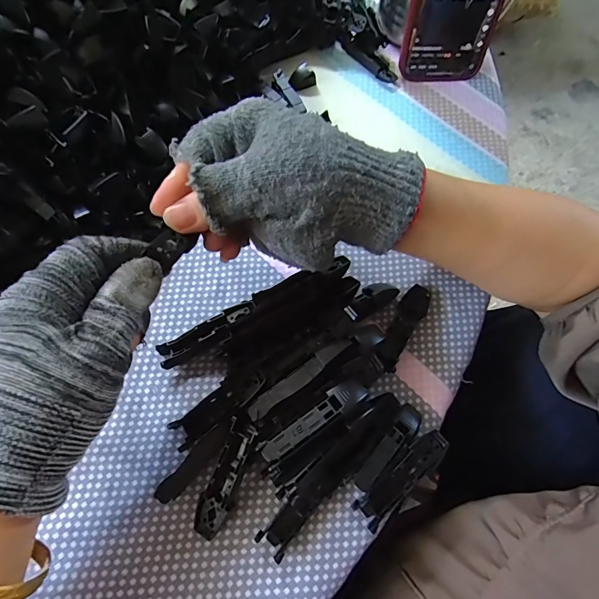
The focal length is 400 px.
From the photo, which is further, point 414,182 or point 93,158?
point 93,158

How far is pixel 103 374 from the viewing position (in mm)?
164

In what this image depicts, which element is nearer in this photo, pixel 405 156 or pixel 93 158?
pixel 405 156

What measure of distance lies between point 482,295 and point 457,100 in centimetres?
19.3

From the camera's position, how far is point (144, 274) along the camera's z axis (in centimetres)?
18.6

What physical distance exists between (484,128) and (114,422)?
0.375 meters

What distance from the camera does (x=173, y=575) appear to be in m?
0.224

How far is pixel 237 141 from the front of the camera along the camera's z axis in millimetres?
204

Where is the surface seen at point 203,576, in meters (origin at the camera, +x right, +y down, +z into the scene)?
(-0.053, 0.154, 0.225)

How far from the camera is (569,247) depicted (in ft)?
0.824

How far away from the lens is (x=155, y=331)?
0.906 feet

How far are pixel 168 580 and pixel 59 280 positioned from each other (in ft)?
0.569

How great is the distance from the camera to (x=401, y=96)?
367mm

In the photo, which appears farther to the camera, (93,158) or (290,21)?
(290,21)

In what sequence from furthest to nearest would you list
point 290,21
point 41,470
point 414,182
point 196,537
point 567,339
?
1. point 290,21
2. point 567,339
3. point 196,537
4. point 414,182
5. point 41,470

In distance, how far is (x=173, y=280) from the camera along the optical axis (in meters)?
0.291

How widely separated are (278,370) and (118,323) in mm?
98

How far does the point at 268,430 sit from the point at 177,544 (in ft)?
0.273

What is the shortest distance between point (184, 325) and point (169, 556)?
0.136m

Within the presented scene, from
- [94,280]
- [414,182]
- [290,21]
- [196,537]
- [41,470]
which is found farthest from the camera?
[290,21]

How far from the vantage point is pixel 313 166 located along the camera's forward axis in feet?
0.625

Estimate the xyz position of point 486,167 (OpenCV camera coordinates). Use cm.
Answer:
(15.8, -11.2, 33.9)

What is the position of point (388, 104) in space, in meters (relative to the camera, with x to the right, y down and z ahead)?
(0.080, -0.177, 0.363)
